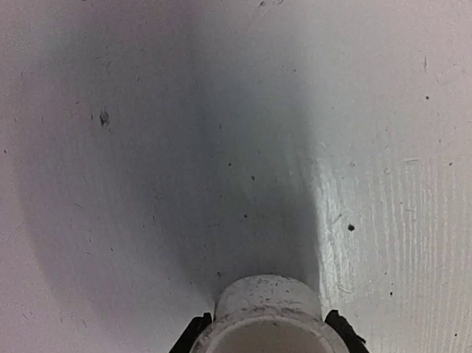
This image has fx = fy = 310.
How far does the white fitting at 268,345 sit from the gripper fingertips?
Approximately 2.8 cm.
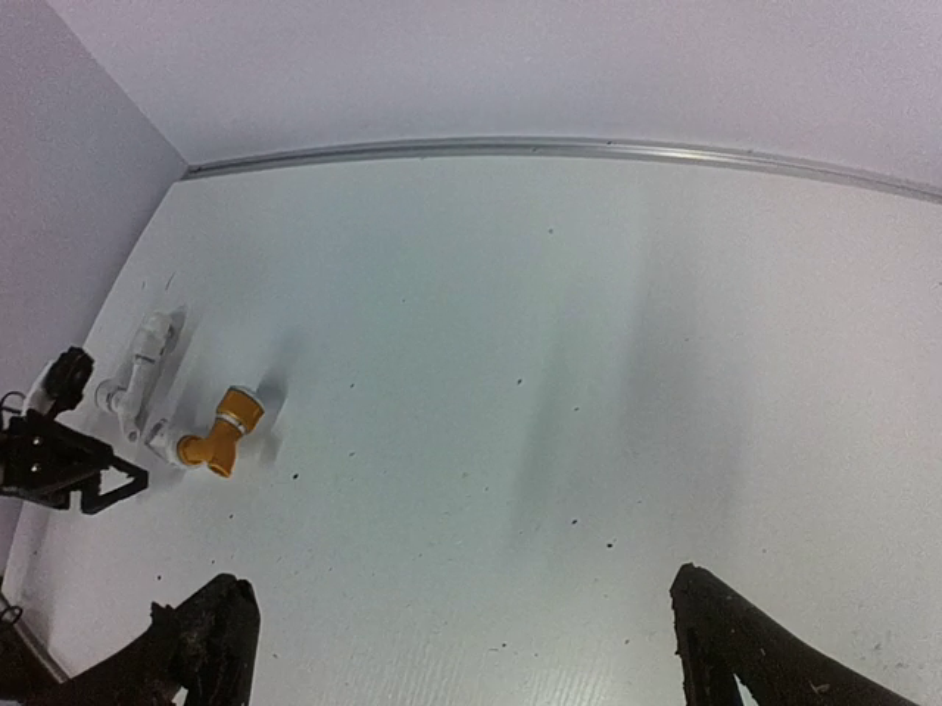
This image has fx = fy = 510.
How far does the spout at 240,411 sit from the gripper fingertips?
Approximately 36.8 cm.
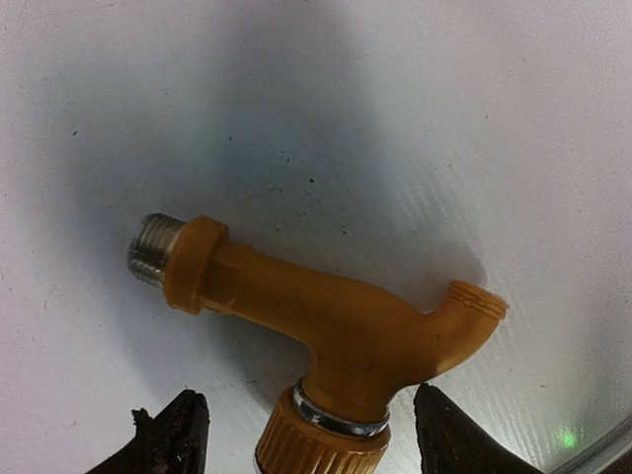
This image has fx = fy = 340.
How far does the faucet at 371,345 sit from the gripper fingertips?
Approximately 2.8 cm.
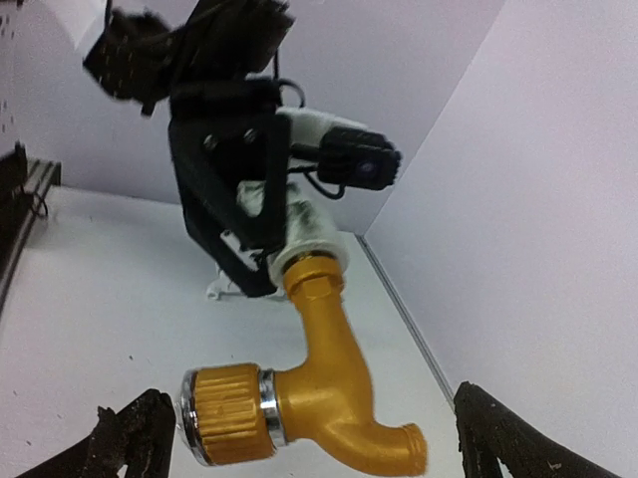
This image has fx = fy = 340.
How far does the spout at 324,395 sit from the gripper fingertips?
Approximately 1.8 cm.
